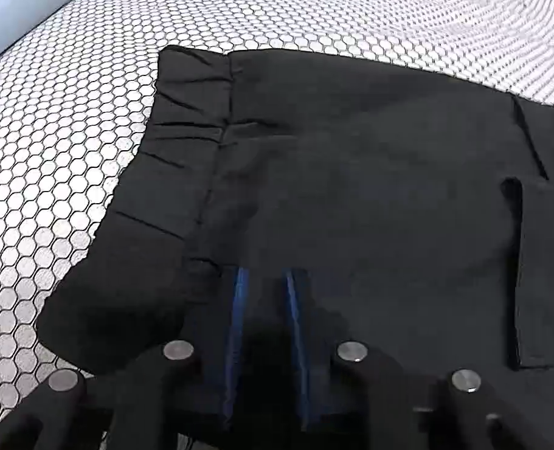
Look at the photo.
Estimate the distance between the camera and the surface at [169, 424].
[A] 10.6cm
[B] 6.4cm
[B]
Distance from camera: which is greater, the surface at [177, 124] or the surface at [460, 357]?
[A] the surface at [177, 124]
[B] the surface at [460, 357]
[A]
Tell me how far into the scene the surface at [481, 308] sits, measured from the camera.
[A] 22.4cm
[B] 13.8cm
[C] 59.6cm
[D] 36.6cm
[B]
